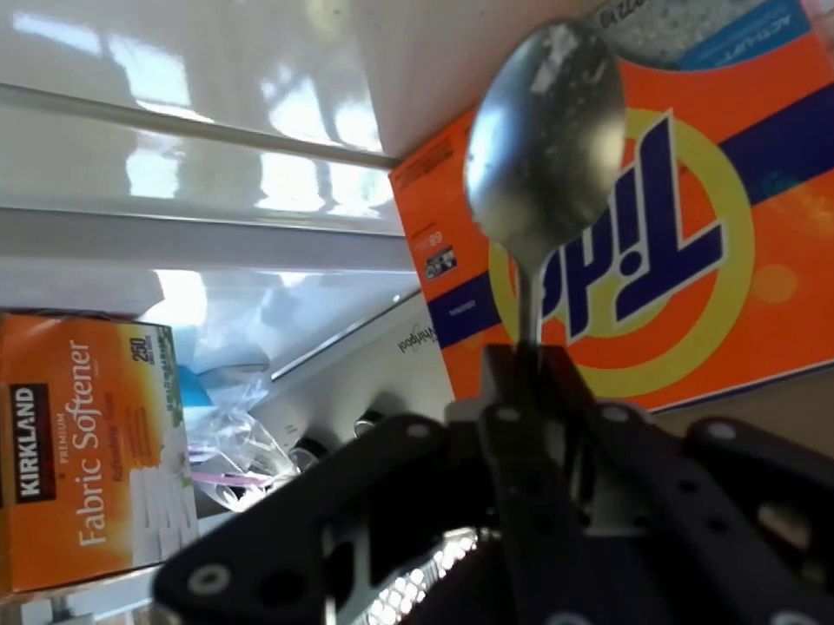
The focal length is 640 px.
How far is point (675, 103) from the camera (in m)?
0.271
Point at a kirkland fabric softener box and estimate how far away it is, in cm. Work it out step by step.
Location: (73, 461)
Endpoints: (32, 314), (68, 586)
Apparent size = √((68 − 32)² + (586 − 314)²) = 274 px
Physical size ≈ 18.5 cm
Distance from the camera = focal length × physical size ÷ apparent size = 640 × 18.5 ÷ 274 = 43.2 cm
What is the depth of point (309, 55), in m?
0.277
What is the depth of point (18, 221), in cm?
37.2
